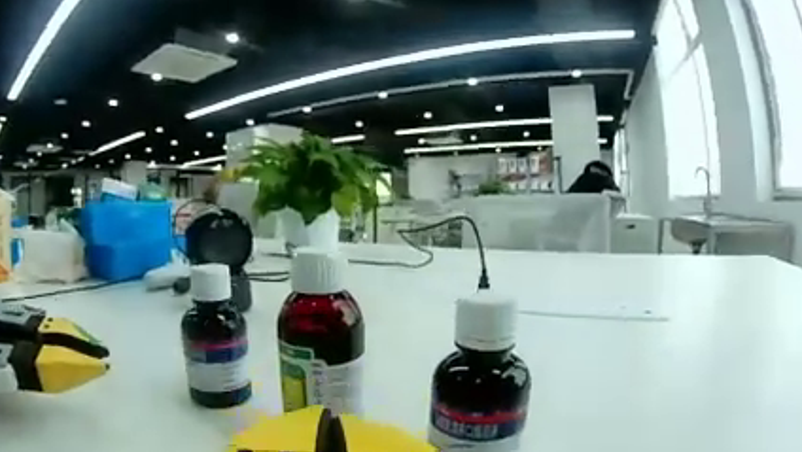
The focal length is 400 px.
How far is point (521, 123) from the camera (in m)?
4.948
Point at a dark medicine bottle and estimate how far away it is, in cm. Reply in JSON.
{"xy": [481, 382], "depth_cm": 15.0}
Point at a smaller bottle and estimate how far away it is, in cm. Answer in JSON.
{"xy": [210, 326], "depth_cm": 24.8}
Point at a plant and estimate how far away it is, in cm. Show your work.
Pixel: (313, 178)
Opposite edges: (242, 171), (376, 185)
Size in pixels = √((376 − 242)² + (185 − 171)²) = 135 px
Real size ≈ 32.6 cm
Depth = focal length × real size ÷ size in pixels = 400 × 32.6 ÷ 135 = 96.6 cm
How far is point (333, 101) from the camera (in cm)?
526.9
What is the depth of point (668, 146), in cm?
299.8
